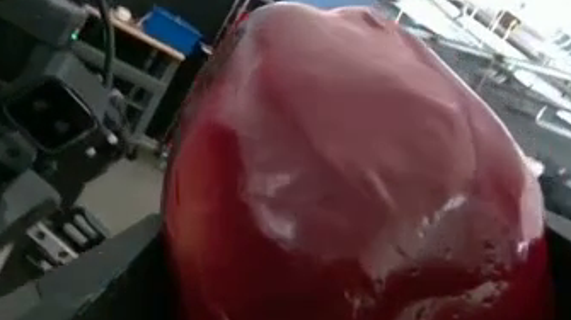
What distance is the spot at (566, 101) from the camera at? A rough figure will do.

around 507 cm

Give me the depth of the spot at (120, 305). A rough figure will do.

around 8 cm

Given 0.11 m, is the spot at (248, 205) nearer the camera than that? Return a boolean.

true

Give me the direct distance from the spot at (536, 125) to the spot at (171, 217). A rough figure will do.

around 579 cm

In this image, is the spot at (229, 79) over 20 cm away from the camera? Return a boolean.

false

